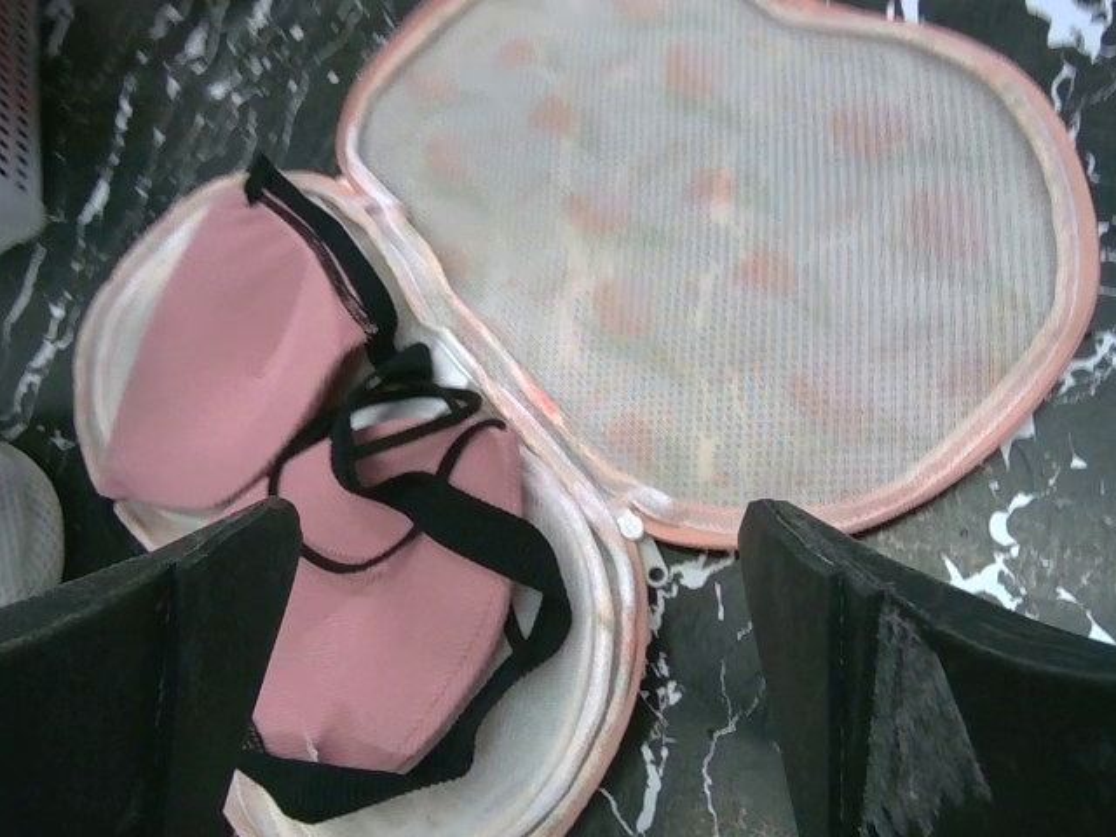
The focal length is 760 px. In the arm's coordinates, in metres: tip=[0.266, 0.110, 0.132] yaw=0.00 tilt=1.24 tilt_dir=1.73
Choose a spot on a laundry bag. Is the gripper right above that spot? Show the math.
Laundry bag: at (679, 279)
Going straight down, the gripper lands at: (671, 582)
Gap right in the image ~ 0.010 m
Gap up in the image ~ 0.110 m
Image right, in the arm's axes = (cos(yaw), sin(yaw)) = (cos(0.00), sin(0.00)) = (1.000, 0.000)
Image up, in the arm's axes = (-sin(yaw), cos(yaw)) = (0.000, 1.000)
Move = gap right * image right + gap up * image up = 0.010 * (1.000, 0.000) + 0.110 * (0.000, 1.000) = (0.010, 0.110) m
Target = tip + move = (0.266, 0.110) + (0.010, 0.110) = (0.276, 0.220) m
Distance to move = sqrt(0.010**2 + 0.110**2) = 0.110 m
Lined up (within 0.02 m)? 0.110 >= 0.02, so no
